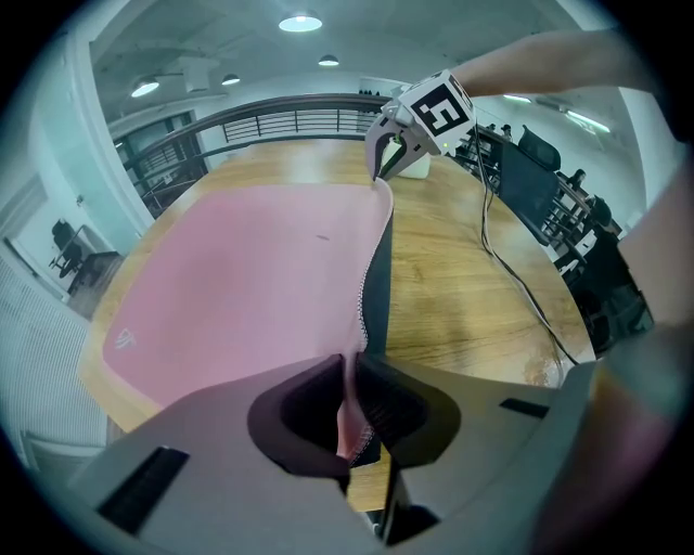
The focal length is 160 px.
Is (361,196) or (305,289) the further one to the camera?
(361,196)

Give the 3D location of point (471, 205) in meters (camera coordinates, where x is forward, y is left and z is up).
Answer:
(0.369, -0.345, 0.192)

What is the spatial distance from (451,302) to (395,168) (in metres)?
0.244

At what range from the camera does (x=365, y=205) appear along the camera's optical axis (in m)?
0.227

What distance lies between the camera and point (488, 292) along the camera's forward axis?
0.656 ft

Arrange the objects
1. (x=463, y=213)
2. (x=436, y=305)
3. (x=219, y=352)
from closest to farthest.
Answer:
(x=219, y=352)
(x=436, y=305)
(x=463, y=213)

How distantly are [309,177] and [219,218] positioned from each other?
25.3cm

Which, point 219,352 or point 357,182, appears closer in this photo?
point 219,352

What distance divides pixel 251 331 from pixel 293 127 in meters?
8.471

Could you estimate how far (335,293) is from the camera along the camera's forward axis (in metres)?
0.147

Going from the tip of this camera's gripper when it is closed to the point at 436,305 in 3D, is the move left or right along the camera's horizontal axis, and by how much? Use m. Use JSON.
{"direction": "right", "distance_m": 0.102}

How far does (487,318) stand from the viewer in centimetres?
17.5

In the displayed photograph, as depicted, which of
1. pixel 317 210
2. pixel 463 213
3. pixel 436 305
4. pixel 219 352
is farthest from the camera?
pixel 463 213

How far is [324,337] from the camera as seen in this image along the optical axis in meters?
0.129

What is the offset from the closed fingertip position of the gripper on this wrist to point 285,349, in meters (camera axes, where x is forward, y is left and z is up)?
(0.014, 0.058, -0.008)

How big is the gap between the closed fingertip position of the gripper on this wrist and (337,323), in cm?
3.1

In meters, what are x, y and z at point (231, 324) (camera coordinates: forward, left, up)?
(0.130, 0.105, -0.046)

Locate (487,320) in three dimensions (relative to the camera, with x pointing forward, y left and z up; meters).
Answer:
(0.173, -0.186, -0.060)

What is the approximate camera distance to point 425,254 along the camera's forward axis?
23.5 cm

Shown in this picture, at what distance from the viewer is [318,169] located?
41.1 cm

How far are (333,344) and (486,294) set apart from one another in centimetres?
22.9

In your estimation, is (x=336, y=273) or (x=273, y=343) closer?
(x=273, y=343)

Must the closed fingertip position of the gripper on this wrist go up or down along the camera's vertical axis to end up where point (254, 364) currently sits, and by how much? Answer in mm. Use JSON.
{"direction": "down", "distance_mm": 22}

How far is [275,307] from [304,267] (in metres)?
0.047

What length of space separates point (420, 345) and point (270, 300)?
155 millimetres

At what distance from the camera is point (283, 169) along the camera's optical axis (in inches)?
16.00

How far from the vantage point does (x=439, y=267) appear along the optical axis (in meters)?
0.222
